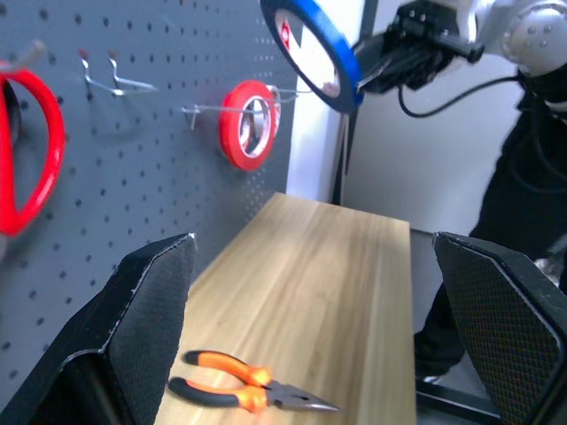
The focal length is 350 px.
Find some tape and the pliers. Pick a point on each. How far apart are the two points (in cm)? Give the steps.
Tape: at (251, 93), depth ≈ 42.2 cm
Pliers: at (262, 391), depth ≈ 31.6 cm
Gap in the image plane ≈ 30.9 cm
Depth gap = 42.2 − 31.6 = 10.6 cm
Straight-line distance = √(gap in the image plane² + depth gap²) = √(30.9² + 10.6²) = 32.7 cm
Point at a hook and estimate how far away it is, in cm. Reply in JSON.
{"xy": [140, 88], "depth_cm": 28.0}
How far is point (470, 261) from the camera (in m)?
0.09
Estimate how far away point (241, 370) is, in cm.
33.5
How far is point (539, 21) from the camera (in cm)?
28.9
